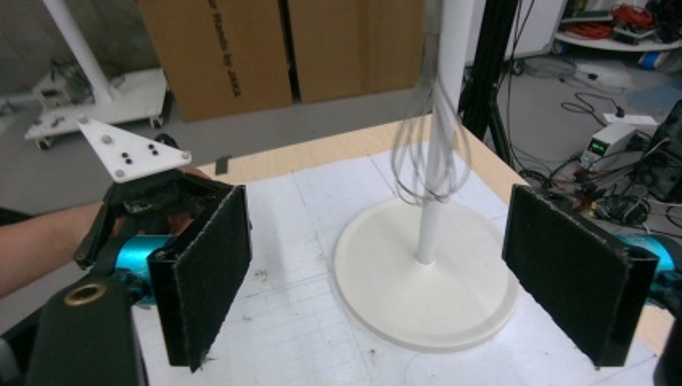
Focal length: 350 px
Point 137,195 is 13.6 centimeters above the tabletop.
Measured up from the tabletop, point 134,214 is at 11.8 centimeters.
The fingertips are 25.6 centimeters off the tabletop.
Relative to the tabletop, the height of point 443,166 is 14.3 centimeters.
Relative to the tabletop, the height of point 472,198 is 0.0 centimeters.
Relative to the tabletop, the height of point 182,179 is 12.5 centimeters.
